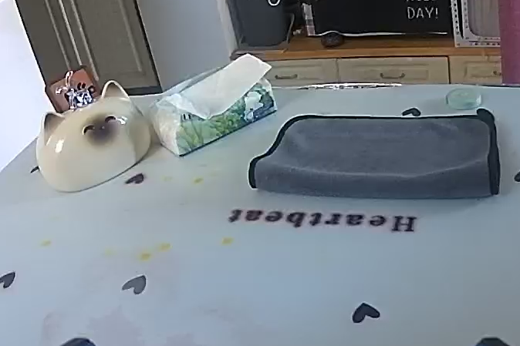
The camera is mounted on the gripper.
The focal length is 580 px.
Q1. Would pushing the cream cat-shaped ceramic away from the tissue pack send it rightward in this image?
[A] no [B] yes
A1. A

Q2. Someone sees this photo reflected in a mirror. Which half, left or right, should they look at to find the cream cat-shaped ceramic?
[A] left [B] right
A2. B

